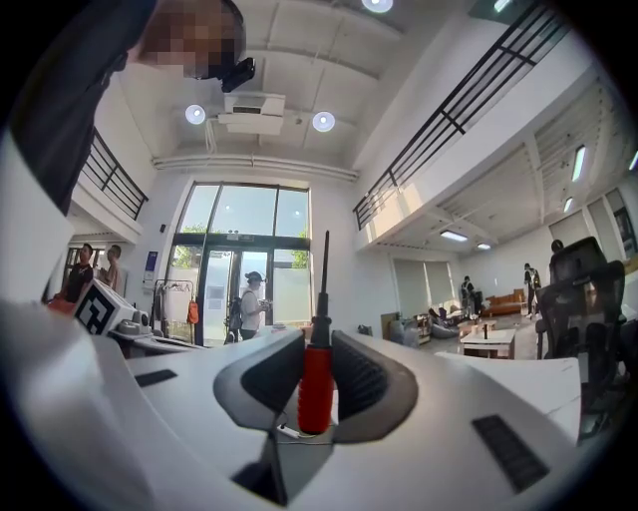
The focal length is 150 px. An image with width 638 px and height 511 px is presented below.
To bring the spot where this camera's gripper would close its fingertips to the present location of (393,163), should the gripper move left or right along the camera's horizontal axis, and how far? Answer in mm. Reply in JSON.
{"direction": "right", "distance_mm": 1553}

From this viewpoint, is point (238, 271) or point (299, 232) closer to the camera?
point (238, 271)

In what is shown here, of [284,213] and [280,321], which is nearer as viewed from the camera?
[280,321]

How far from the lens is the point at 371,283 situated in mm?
3860

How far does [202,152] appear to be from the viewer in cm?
327.9

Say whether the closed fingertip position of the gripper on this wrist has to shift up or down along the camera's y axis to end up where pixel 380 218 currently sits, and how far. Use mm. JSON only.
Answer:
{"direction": "up", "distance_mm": 862}

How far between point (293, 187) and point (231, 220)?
6.854 feet

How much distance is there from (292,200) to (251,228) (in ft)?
4.756

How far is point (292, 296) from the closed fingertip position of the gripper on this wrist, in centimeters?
353.6

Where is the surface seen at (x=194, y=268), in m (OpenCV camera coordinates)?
(-3.059, 0.310, 3.000)

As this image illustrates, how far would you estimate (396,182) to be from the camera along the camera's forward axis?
274.6cm

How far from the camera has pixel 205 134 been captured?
8.979 feet

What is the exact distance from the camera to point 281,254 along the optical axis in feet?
12.100

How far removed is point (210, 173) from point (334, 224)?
4.002 m

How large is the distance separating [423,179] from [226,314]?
458.7cm

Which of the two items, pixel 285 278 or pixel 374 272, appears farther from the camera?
pixel 374 272

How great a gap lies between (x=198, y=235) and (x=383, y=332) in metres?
5.454

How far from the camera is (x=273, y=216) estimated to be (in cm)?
394.1

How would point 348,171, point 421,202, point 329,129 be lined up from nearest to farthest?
point 421,202 → point 329,129 → point 348,171

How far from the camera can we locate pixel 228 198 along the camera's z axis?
375.8cm

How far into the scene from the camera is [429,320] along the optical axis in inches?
162.80

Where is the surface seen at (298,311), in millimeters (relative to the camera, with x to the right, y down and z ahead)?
(-531, 1311, 3385)

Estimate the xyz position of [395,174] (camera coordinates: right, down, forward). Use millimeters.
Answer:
(1573, -1742, 2766)

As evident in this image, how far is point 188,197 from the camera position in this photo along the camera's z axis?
132.20 inches

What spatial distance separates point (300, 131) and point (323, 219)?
2952mm

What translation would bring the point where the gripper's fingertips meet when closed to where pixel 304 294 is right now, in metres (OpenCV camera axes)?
(-0.394, 0.883, 3.437)

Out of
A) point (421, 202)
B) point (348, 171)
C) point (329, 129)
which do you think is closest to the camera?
point (421, 202)
